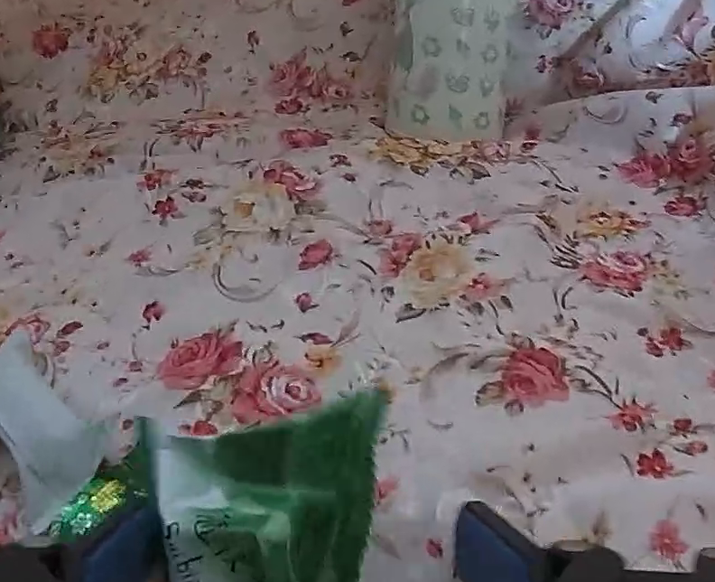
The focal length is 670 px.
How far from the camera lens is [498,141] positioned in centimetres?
32.3

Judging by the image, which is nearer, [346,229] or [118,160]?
[346,229]

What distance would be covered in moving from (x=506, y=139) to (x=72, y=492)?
0.260 meters

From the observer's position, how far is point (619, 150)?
316 mm

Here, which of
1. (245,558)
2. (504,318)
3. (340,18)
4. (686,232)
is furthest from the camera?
(340,18)

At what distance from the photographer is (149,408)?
204mm

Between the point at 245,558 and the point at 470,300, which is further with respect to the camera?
the point at 470,300

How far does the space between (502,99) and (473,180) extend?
0.071m

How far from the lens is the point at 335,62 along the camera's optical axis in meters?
0.405

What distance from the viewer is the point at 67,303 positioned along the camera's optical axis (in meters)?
0.245

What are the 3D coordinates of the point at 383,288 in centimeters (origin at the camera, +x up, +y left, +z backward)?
(0.1, -0.9, -24.4)

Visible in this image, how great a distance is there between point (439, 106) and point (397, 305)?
0.140 metres

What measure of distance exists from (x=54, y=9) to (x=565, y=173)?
320 mm

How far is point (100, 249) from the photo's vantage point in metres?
0.272

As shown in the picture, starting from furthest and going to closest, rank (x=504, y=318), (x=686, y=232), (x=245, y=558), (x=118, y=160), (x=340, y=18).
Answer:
(x=340, y=18), (x=118, y=160), (x=686, y=232), (x=504, y=318), (x=245, y=558)

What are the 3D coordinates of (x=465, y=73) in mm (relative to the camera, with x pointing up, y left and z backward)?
(109, -55, -325)

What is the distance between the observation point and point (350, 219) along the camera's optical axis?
0.276m

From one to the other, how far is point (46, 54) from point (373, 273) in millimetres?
303

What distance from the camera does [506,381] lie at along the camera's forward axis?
20.7 centimetres

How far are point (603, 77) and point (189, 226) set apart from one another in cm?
23.1

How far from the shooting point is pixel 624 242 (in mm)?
263

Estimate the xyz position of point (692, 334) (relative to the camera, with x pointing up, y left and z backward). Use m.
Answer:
(-0.013, -0.119, -0.219)

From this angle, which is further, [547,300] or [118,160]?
[118,160]
